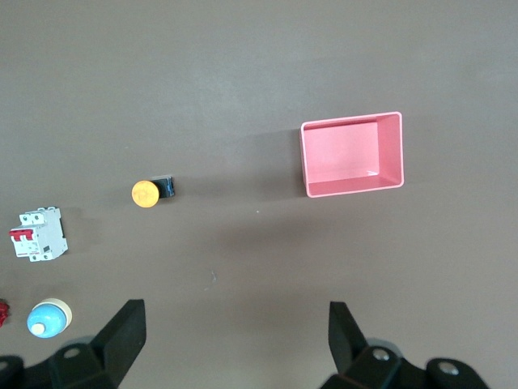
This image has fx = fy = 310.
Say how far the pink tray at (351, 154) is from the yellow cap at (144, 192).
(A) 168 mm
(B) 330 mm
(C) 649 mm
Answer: B
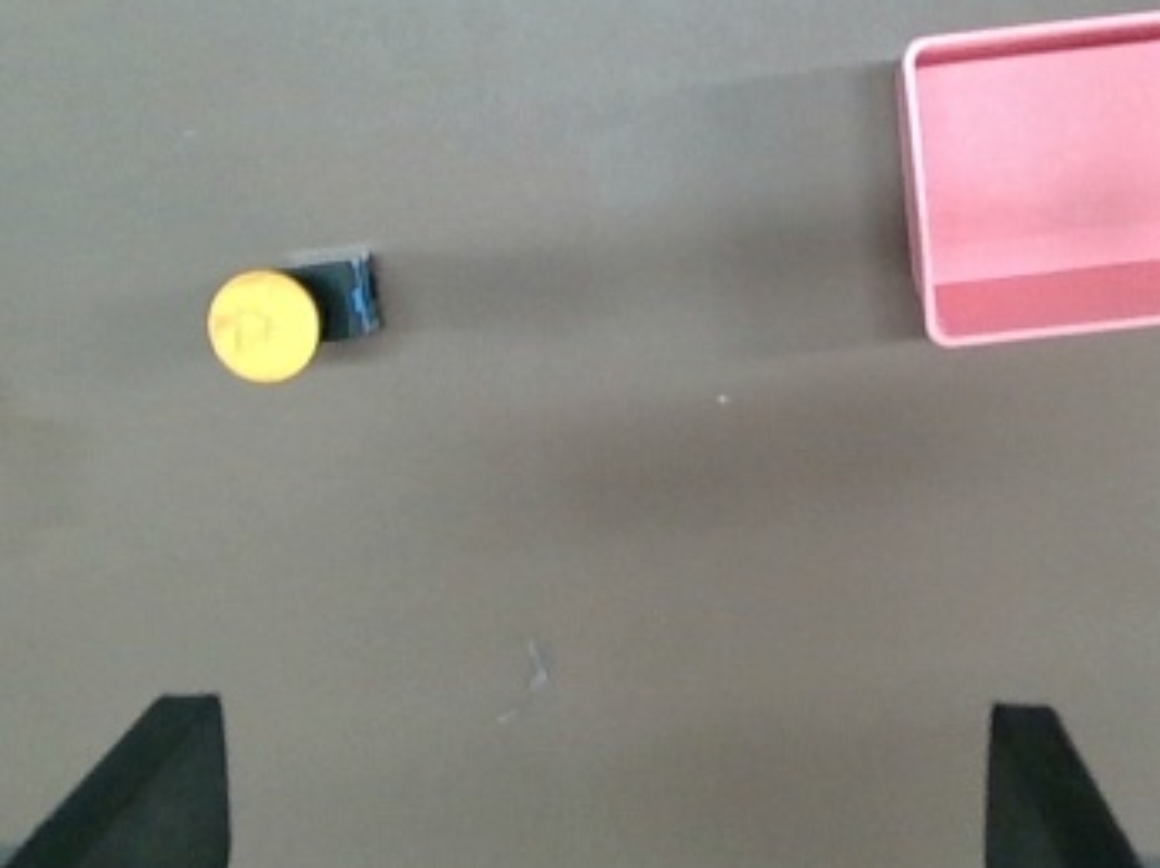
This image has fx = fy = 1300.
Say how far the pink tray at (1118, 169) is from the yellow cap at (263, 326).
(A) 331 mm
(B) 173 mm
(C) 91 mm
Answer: A
